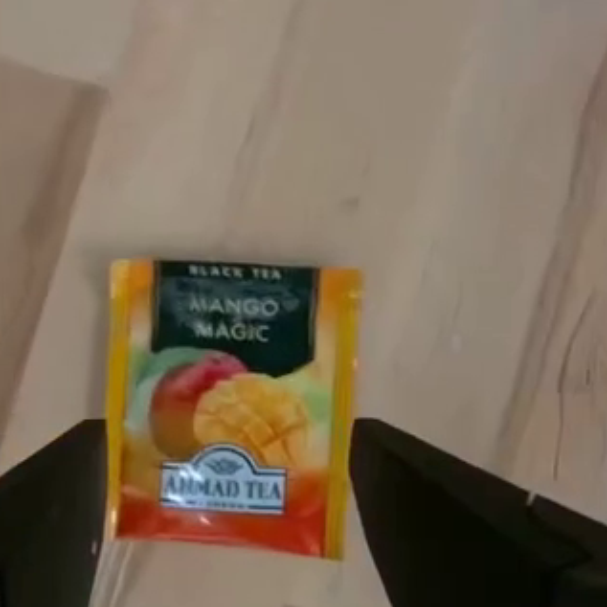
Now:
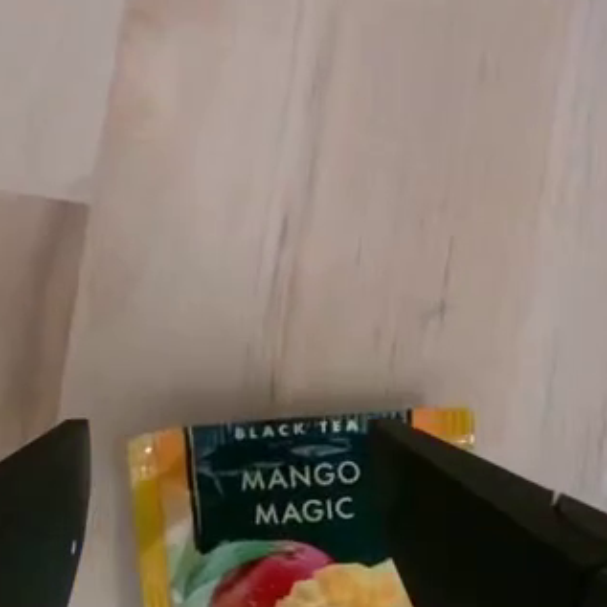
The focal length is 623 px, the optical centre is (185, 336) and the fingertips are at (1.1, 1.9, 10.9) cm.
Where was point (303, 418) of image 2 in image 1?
[242, 264]
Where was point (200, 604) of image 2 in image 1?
[147, 390]
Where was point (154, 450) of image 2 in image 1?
[130, 275]
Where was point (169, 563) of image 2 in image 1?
[129, 359]
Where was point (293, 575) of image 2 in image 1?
[217, 376]
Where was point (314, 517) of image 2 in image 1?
[239, 337]
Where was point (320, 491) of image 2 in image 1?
[246, 318]
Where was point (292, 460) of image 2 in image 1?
[229, 294]
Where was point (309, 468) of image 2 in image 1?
[240, 301]
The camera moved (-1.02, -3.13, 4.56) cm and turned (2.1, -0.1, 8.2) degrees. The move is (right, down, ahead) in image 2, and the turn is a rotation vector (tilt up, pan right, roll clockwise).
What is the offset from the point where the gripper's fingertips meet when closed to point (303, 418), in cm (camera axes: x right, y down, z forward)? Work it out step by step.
In image 1: (242, 264)
Lens distortion: small
With the camera's turn undone = (242, 264) rotated by (-2.1, 0.1, -8.2) degrees = (234, 280)
Parallax in y = 280 - 418 = -138 px
Pixels from centre = 280 - 336 = -56 px
Depth = (focal length × move down - pixels from centre × move ahead) / parallax = (623 × (-3.13) - (-56) × 4.56) / (-138) = (-1949.99 - (-255.36)) / (-138) = -1694.63 / (-138) = 12.3 cm
Right of the camera = (x - centre x) × depth / focal length = (303 - 185) × 12.3 / 623 = 2.3 cm
Down from the camera = (y - centre y) × depth / focal length = (418 - 336) × 12.3 / 623 = 1.6 cm
From the fingertips = (right, down, depth) - fingertips = (2.3, 1.6, 12.3) - (1.1, 1.9, 10.9) = (1.2, -0.3, 1.4) cm
Is that point where the fingertips would close? maybe
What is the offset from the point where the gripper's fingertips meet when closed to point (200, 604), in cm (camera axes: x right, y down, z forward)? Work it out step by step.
In image 1: (147, 390)
Lens distortion: small
With the camera's turn undone = (147, 390) rotated by (-2.1, 0.1, -8.2) degrees = (158, 418)
Parallax in y = 418 - 604 = -186 px
Pixels from centre = 418 - 336 = 82 px
Depth = (focal length × move down - pixels from centre × move ahead) / parallax = (623 × (-3.13) - 82 × 4.56) / (-186) = (-1949.99 - 373.92) / (-186) = -2323.91 / (-186) = 12.5 cm
Right of the camera = (x - centre x) × depth / focal length = (200 - 185) × 12.5 / 623 = 0.3 cm
Down from the camera = (y - centre y) × depth / focal length = (604 - 336) × 12.5 / 623 = 5.4 cm
From the fingertips = (right, down, depth) - fingertips = (0.3, 5.4, 12.5) - (1.1, 1.9, 10.9) = (-0.8, 3.5, 1.6) cm
Is that point where the fingertips would close? no
